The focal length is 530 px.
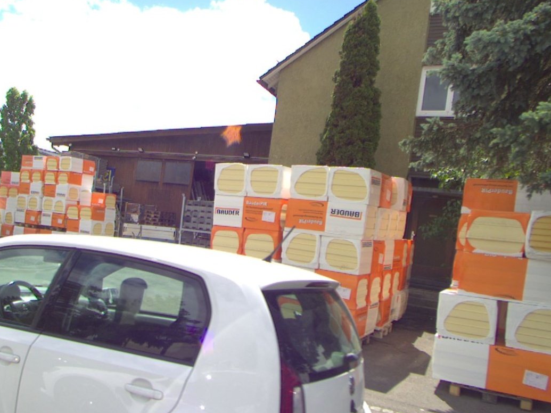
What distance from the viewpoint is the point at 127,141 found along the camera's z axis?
81.2ft

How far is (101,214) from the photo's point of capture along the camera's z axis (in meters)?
17.5

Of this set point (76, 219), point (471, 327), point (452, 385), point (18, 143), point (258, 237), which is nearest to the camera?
point (471, 327)

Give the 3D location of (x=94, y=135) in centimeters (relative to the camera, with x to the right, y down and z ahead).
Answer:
(-896, -339, 2531)

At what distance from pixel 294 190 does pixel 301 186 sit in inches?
5.0

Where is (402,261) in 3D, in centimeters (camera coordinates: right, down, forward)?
(216, 93, 952)

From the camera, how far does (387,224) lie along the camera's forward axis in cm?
847

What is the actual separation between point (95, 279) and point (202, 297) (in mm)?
618

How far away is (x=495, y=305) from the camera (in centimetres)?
615

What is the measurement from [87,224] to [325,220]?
11.8 metres

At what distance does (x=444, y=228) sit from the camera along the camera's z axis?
38.4ft

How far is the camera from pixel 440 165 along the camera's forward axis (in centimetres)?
833

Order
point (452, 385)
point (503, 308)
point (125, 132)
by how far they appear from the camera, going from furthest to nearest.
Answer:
1. point (125, 132)
2. point (503, 308)
3. point (452, 385)

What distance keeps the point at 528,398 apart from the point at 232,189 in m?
4.80

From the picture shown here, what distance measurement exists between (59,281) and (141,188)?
879 inches

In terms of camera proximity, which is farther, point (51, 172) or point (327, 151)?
point (51, 172)

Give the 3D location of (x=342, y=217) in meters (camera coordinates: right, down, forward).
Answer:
(0.92, 0.17, 7.77)

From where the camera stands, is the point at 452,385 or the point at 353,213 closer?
the point at 452,385

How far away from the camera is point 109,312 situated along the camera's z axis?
3.94m

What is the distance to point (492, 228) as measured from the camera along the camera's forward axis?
253 inches

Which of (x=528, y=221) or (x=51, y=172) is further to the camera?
(x=51, y=172)

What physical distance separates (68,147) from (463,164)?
879 inches

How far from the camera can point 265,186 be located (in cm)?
826
